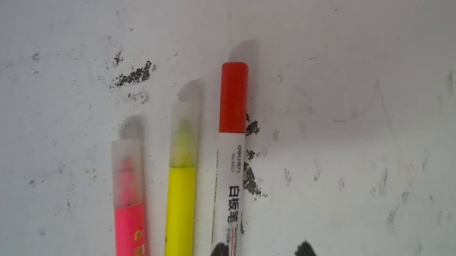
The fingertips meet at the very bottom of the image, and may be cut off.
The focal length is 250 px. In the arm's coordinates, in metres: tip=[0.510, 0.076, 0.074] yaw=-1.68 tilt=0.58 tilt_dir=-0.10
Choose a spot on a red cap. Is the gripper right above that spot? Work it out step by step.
Red cap: pixel (234, 98)
Spot straight below the gripper: (260, 212)
Gap right in the picture ~ -0.015 m
Gap up in the picture ~ 0.064 m
Picture right, in the arm's axes = (cos(yaw), sin(yaw)) = (cos(-1.68), sin(-1.68)) = (-0.109, -0.994)
Picture up, in the arm's axes = (-sin(yaw), cos(yaw)) = (0.994, -0.109)
Move = gap right * picture right + gap up * picture up = -0.015 * (-0.109, -0.994) + 0.064 * (0.994, -0.109) = (0.065, 0.008) m
Target = tip + move = (0.510, 0.076) + (0.065, 0.008) = (0.575, 0.084) m
Distance to move = sqrt(0.065**2 + 0.008**2) = 0.065 m
Lined up (within 0.02 m)? 0.065 >= 0.02, so no
